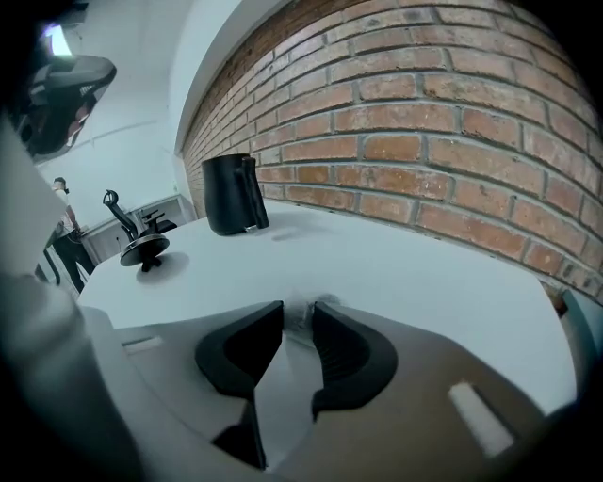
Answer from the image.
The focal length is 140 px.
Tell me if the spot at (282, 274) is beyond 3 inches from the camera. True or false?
true
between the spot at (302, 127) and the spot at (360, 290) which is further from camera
the spot at (302, 127)
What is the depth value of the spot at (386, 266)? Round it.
6 inches
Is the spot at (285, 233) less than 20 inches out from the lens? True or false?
true
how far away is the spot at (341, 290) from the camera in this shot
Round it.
5 inches
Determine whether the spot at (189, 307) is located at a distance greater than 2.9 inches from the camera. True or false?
true
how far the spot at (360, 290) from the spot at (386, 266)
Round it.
2 inches
